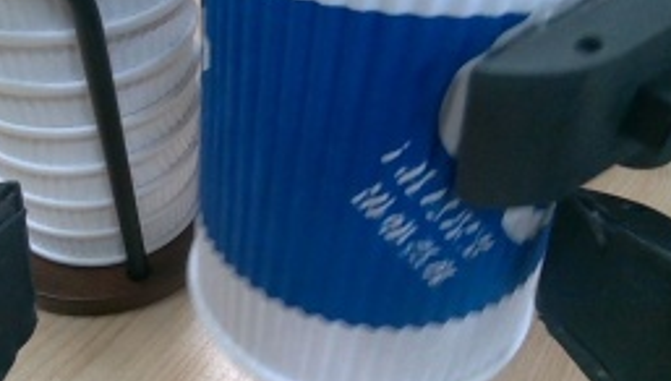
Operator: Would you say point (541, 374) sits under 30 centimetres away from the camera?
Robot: yes
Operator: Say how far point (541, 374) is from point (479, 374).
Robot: 10.8 centimetres
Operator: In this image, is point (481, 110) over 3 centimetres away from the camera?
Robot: yes
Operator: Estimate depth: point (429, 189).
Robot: 8.5 centimetres
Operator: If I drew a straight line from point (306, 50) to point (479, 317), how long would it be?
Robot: 5.7 centimetres
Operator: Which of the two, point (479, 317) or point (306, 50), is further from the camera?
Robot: point (479, 317)
